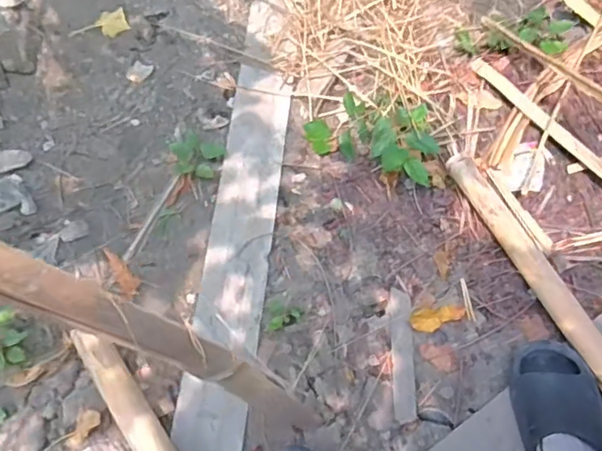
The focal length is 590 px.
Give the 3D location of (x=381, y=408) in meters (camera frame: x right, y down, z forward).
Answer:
(0.125, 0.275, 0.886)

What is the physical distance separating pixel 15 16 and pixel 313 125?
2.100 feet

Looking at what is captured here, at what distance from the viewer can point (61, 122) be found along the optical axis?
120.4cm

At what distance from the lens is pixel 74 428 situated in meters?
0.930

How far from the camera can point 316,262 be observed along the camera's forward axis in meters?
1.015

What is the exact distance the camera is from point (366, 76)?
1162mm

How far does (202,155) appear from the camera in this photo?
1.122 m

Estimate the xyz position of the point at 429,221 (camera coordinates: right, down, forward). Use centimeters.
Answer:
(22.8, -0.8, 101.1)

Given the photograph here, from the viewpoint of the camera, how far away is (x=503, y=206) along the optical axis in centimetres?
95.4

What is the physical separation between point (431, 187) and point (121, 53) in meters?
0.691

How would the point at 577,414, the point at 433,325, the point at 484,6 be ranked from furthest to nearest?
1. the point at 484,6
2. the point at 433,325
3. the point at 577,414

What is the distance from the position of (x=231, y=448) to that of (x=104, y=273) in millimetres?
377

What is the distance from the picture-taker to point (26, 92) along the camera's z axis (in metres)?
1.219

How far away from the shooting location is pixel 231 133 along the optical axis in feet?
3.760

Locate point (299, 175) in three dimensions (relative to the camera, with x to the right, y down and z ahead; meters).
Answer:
(0.003, -0.094, 1.095)

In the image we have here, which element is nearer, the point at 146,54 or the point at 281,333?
the point at 281,333

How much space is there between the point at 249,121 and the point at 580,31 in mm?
677

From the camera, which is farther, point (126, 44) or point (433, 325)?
point (126, 44)

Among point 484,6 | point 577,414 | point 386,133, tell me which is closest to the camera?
point 577,414

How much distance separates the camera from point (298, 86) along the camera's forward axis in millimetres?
1166

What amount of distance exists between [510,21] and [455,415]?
2.581ft

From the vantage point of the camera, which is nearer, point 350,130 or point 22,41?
point 350,130

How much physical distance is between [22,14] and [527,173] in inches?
41.04
